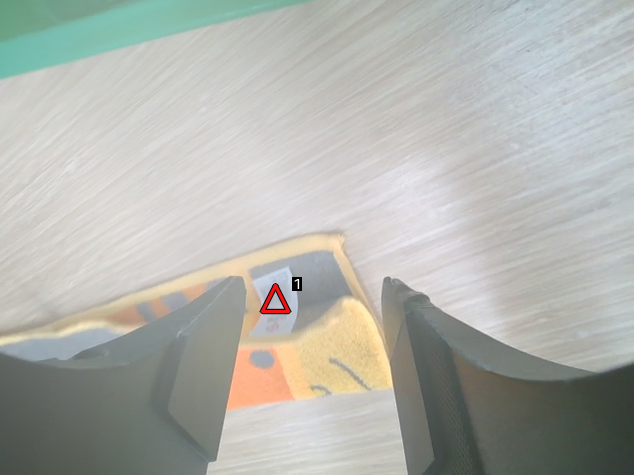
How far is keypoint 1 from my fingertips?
roughly 11.2 centimeters
